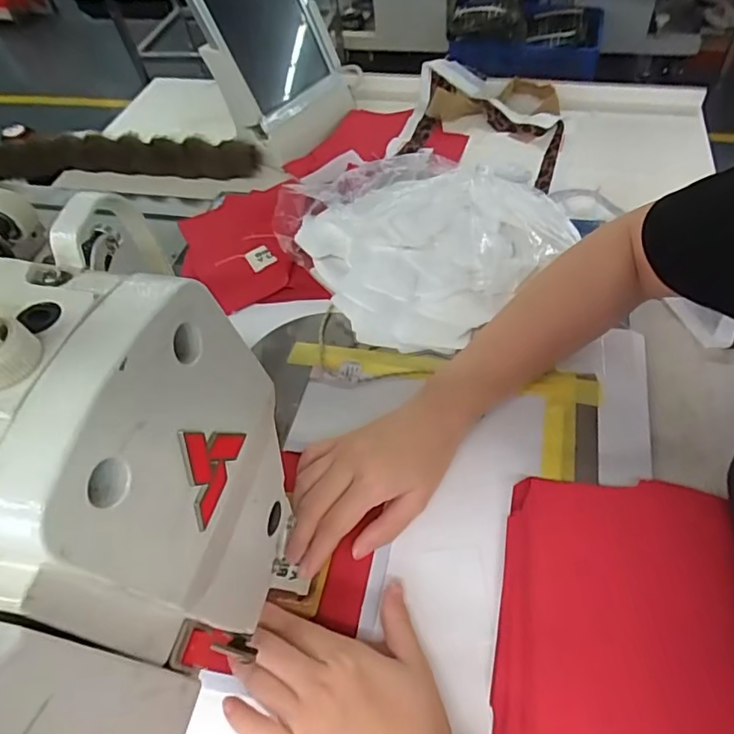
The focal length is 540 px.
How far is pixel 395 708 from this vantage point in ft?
0.93

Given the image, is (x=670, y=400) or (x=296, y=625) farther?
(x=670, y=400)

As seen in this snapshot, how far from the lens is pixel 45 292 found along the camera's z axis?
173mm

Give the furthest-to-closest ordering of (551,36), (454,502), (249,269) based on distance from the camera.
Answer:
(551,36), (249,269), (454,502)

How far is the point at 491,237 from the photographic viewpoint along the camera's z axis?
50.8cm

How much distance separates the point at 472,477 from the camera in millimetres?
396

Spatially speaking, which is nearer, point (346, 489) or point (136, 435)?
point (136, 435)

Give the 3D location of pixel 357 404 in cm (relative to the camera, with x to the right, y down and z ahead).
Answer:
(-0.6, 3.1, 44.6)

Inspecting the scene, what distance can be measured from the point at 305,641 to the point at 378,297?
29.1cm

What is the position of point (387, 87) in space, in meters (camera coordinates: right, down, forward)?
(0.033, -0.409, 0.795)

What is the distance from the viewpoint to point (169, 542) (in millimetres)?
176

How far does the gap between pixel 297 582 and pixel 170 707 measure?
16.3cm

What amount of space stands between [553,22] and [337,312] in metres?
2.56

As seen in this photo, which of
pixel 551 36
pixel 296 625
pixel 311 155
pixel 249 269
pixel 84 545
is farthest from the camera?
pixel 551 36

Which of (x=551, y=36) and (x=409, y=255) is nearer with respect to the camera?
(x=409, y=255)

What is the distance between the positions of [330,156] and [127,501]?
1.865ft

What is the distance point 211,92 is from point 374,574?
2.364ft

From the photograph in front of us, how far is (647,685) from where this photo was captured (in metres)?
0.28

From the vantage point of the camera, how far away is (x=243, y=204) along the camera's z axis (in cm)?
61.6

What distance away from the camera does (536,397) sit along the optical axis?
428 millimetres

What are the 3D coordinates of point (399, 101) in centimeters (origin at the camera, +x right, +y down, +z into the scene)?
(4.9, -37.7, 76.8)

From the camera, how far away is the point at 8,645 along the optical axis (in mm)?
133

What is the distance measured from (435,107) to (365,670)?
0.68 m
